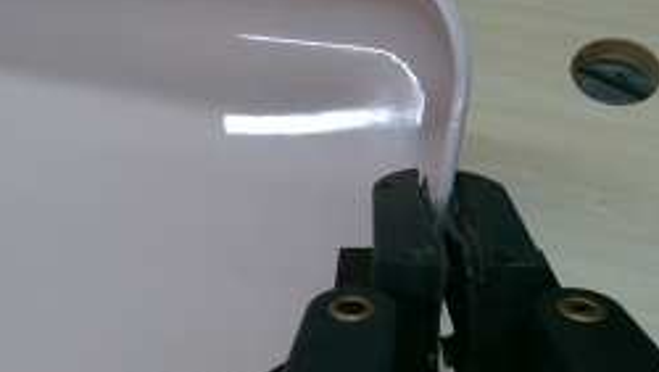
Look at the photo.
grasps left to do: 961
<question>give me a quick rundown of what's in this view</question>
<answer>A glossy, pale pinkish-white tray-like object with a raised rim fills most of the left side, with bright reflections near its corner. Black gripper jaws at the bottom are closed around the rim. Light wood with a hole in it shows on the right.</answer>
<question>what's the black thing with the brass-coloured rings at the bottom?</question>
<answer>It's the gripper, with its two jaws.</answer>
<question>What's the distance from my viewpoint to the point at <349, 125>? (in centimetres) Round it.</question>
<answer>17</answer>
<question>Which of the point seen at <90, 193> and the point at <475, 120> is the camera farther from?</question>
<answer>point at <475, 120></answer>
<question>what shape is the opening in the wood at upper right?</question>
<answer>round</answer>
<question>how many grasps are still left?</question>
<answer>961 grasps</answer>
